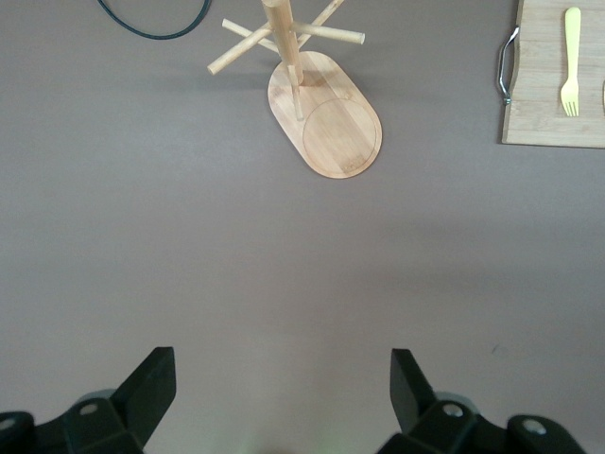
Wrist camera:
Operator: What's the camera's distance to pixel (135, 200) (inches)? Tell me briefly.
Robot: 25.0 inches from the camera.
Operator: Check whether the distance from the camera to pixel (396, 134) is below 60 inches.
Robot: Yes
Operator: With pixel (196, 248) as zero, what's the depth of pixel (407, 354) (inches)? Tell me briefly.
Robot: Just about -19.9 inches.
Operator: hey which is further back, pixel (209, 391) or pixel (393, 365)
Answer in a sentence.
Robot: Pixel (209, 391) lies farther out.
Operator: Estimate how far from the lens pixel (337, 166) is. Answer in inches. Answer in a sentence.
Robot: Its depth is about 23.8 inches.
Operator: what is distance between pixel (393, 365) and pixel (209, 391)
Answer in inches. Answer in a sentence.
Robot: My estimate is 24.7 inches.
